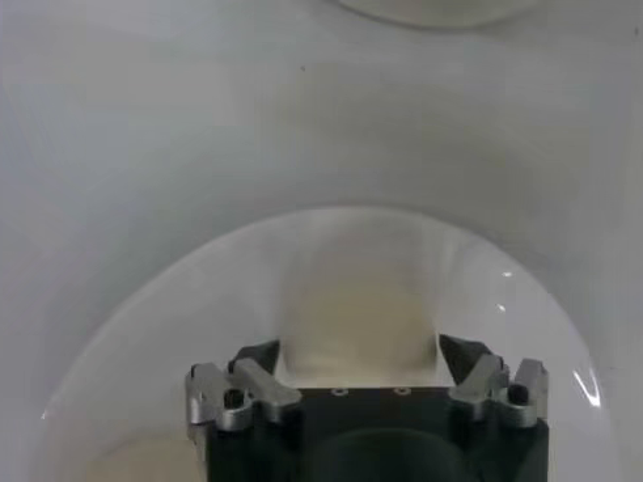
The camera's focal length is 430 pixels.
Which has the larger distance to the camera, pixel 601,110 or pixel 58,146?
A. pixel 601,110
B. pixel 58,146
A. pixel 601,110
Check whether the distance from the camera to pixel 426,232 is below 6.8 inches.
A. No
B. Yes
A. No
Tell me the distance from the viewpoint to pixel 592,367.
A. 9.4 inches
B. 14.1 inches
C. 21.1 inches
A. 9.4 inches
So which is further, pixel 254,445 or pixel 396,139?
A. pixel 254,445
B. pixel 396,139
B. pixel 396,139
If I'm looking through this camera, how far away is pixel 339,168?
A. 9.7 inches
B. 19.8 inches
A. 9.7 inches
Distance from pixel 58,146 to pixel 592,367?
A. 30.6 inches
B. 12.3 inches
C. 19.4 inches
D. 48.3 inches
B. 12.3 inches
